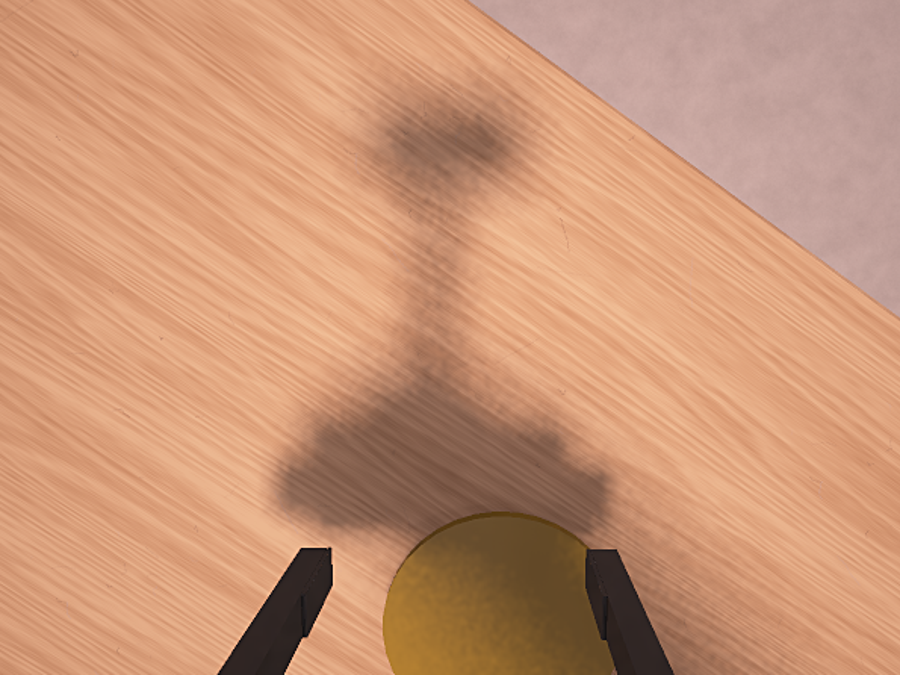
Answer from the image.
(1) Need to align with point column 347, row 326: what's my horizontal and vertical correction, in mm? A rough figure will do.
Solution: 47 millimeters to the left, 85 millimeters up.
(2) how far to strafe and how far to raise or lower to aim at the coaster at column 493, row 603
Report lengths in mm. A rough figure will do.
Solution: 13 millimeters to the right, 33 millimeters down.
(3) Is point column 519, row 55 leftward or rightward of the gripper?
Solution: Right.
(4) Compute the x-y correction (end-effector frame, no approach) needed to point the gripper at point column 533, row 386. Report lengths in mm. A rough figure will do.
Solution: 29 millimeters to the right, 60 millimeters up.
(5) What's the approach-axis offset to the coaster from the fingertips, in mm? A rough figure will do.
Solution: 24 millimeters.
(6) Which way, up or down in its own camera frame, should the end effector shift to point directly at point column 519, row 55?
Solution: Up.
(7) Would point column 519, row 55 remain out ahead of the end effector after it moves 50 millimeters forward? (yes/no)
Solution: No.
